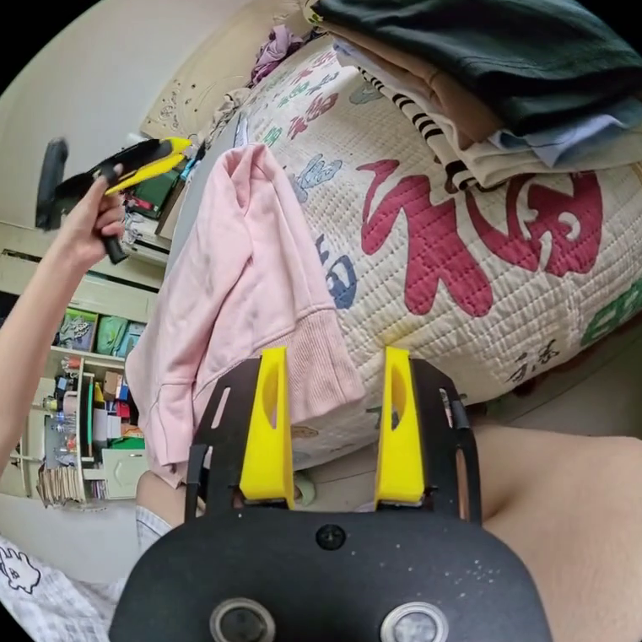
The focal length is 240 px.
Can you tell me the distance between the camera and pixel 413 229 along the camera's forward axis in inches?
8.73

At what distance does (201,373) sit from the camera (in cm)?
38.6

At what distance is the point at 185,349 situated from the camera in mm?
385

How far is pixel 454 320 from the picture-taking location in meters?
0.203

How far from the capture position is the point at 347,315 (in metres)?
0.254

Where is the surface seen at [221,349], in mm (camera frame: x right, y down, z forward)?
(-151, 40, 348)

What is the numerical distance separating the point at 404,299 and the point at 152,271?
4.184 m

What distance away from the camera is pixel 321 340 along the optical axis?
264 millimetres

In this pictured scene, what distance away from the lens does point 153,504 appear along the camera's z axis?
1.640ft

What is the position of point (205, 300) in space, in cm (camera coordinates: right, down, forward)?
(-19.1, -3.8, 37.8)

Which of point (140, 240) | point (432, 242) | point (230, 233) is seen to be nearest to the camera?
point (432, 242)

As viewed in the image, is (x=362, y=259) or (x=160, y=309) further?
(x=160, y=309)

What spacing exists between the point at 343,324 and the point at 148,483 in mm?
847

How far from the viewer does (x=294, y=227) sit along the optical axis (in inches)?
12.66

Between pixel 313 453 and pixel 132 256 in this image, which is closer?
pixel 313 453

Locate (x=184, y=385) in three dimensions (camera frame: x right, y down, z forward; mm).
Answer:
(-254, 109, 395)

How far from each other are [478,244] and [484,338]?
0.288 ft

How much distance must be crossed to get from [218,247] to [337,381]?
29.2cm

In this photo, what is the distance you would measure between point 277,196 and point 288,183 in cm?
2.9

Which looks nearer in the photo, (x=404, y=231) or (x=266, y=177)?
(x=404, y=231)

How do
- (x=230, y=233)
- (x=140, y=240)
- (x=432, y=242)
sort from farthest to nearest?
(x=140, y=240) > (x=230, y=233) > (x=432, y=242)

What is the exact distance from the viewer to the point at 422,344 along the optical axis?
22.2 centimetres

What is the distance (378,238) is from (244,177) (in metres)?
0.359
